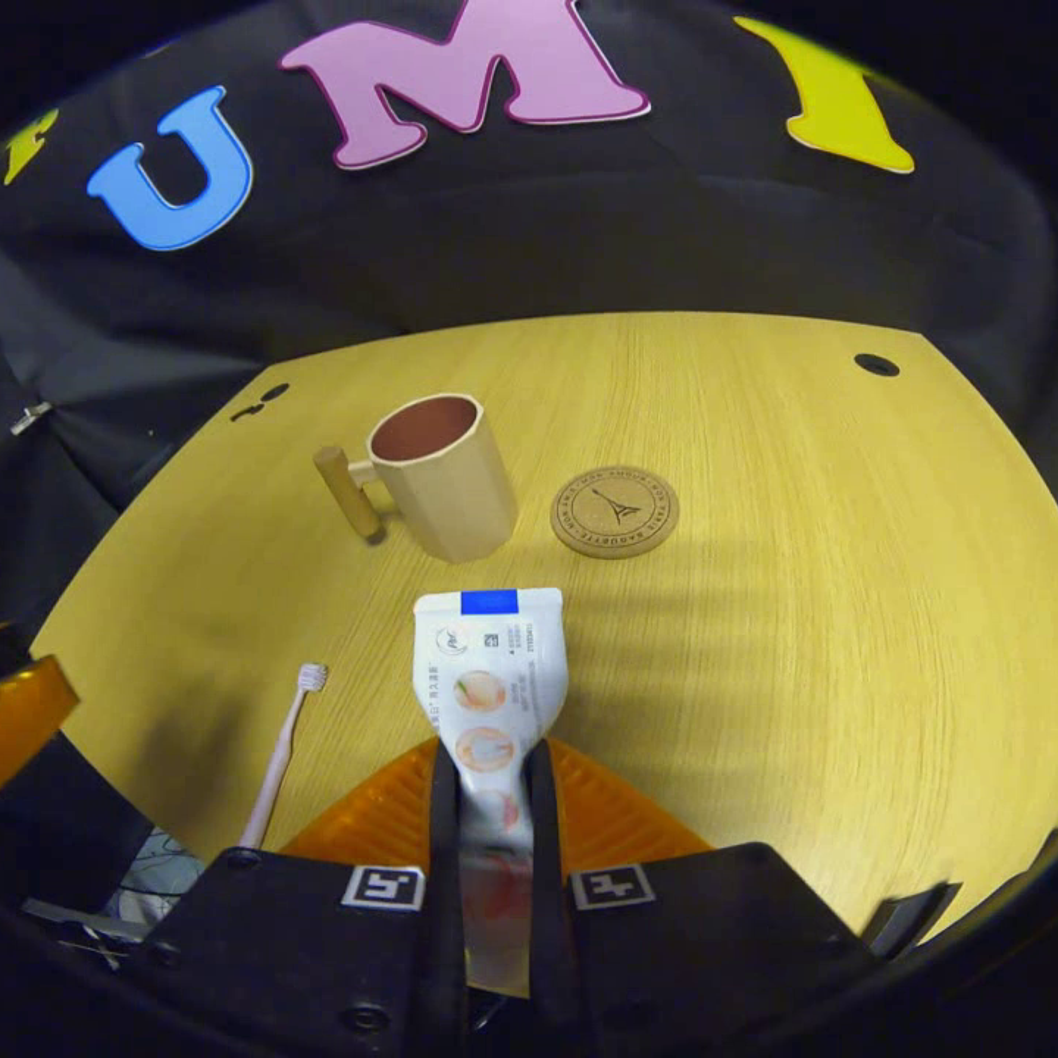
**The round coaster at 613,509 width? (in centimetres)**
about 9.1 centimetres

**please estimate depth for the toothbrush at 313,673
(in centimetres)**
about 28.7 centimetres

